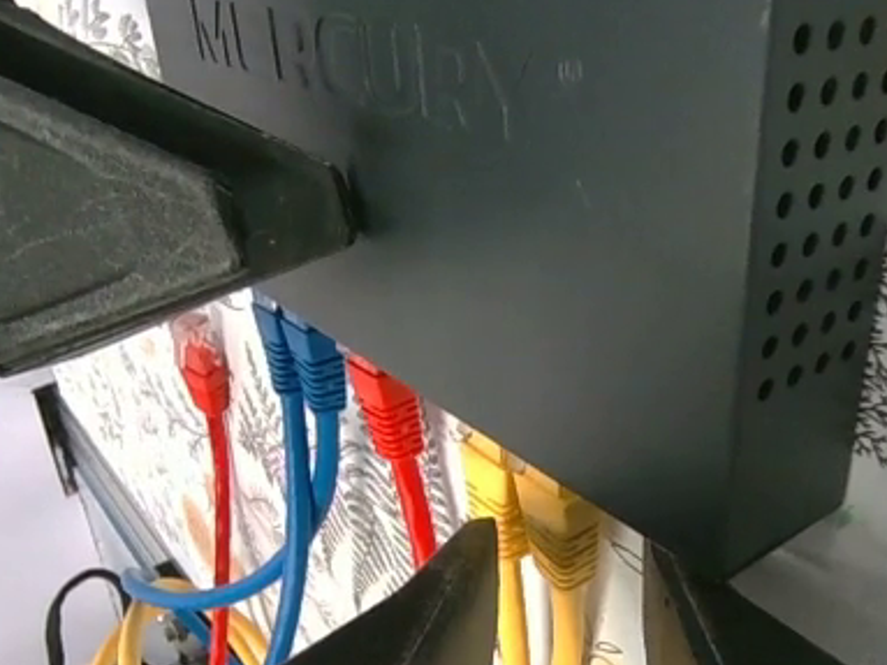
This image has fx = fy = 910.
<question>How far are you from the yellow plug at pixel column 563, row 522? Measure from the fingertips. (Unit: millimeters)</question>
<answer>3</answer>
